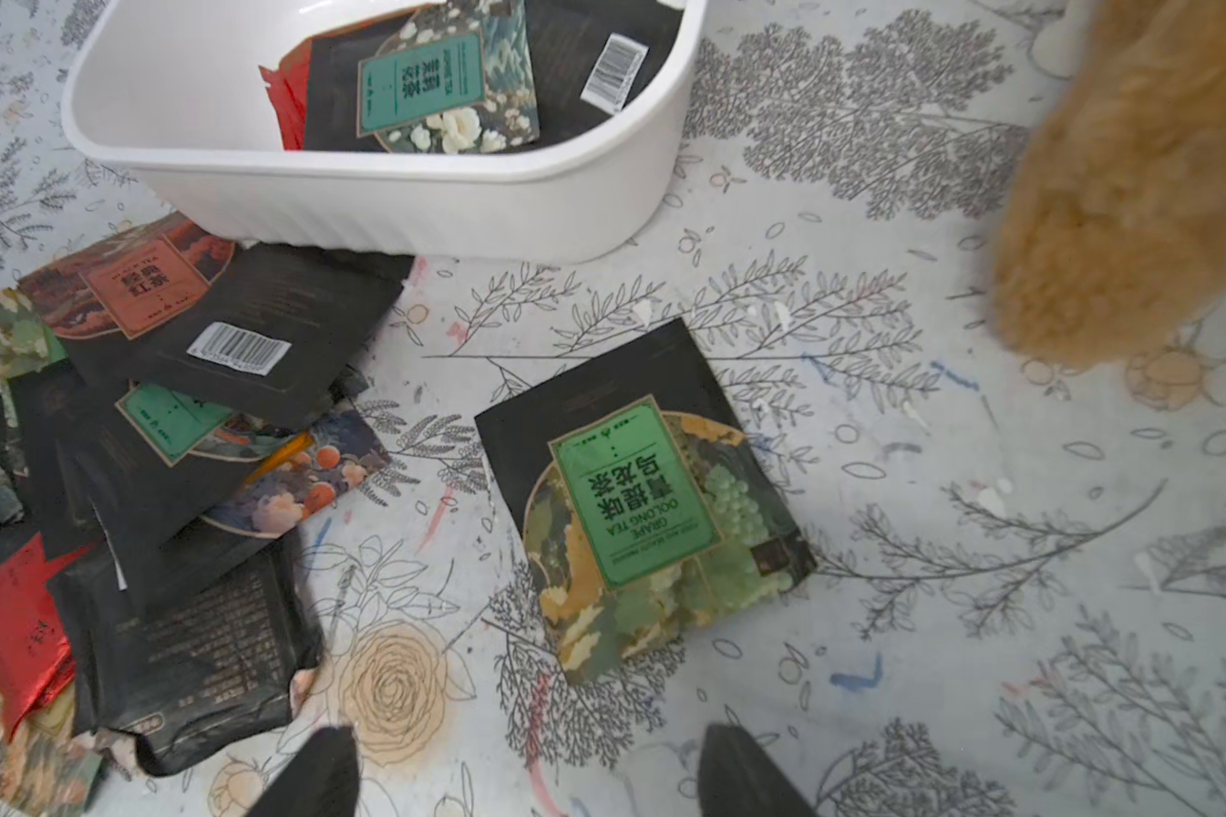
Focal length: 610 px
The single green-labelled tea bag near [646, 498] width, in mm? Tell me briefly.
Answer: Around 76 millimeters, I'd say.
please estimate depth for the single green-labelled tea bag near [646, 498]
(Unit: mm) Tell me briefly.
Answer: The camera is 188 millimeters from the single green-labelled tea bag near [646, 498].
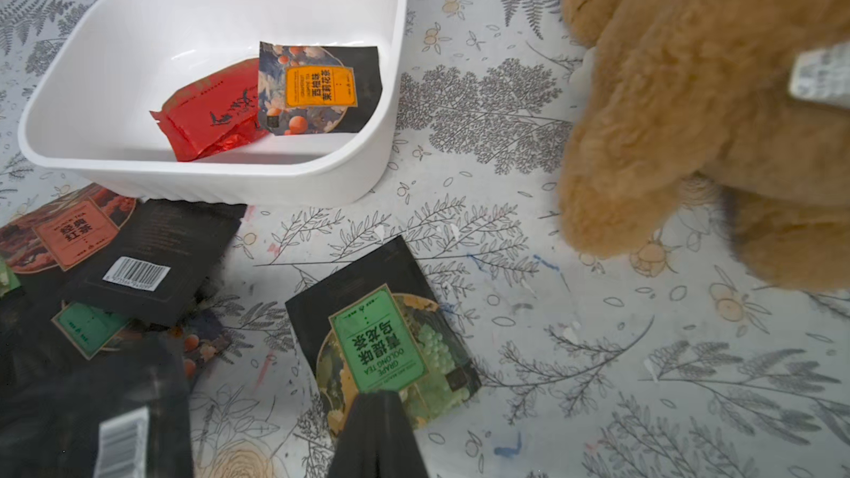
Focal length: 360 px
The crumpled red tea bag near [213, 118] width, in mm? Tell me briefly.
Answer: Around 67 millimeters, I'd say.
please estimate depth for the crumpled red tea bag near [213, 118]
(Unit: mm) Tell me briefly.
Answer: The camera is 247 millimeters from the crumpled red tea bag near [213, 118].
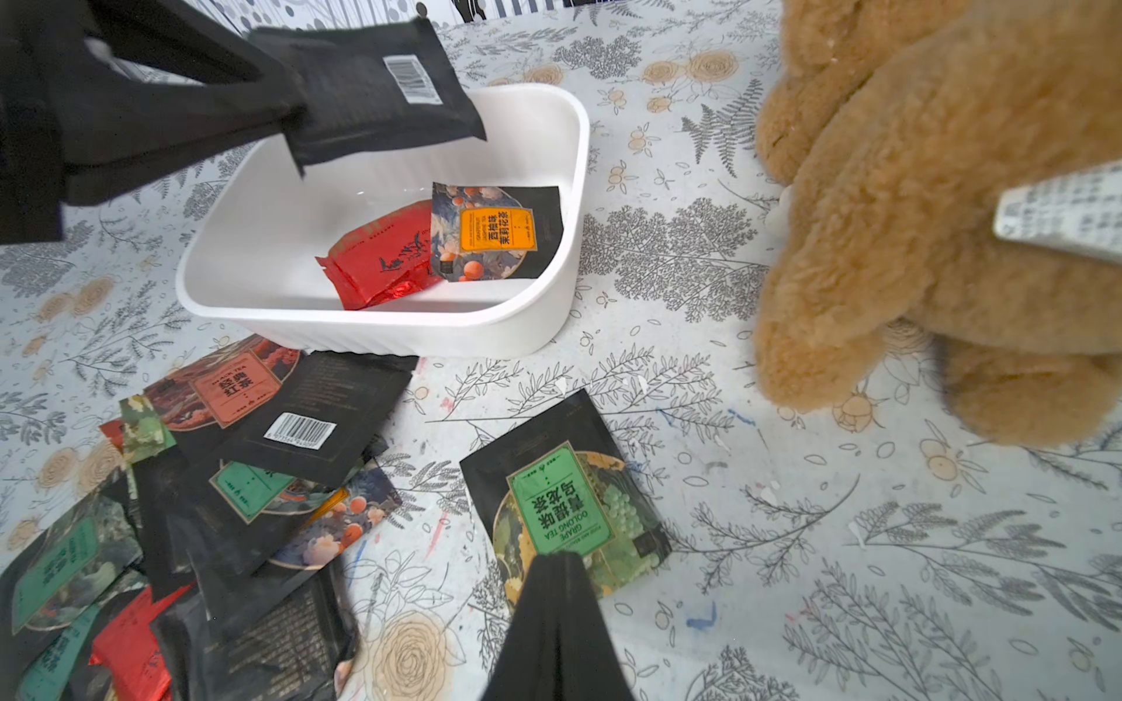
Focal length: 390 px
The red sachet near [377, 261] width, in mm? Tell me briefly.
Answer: Around 67 millimeters, I'd say.
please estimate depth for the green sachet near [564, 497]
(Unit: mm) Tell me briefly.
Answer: The camera is 196 millimeters from the green sachet near [564, 497].
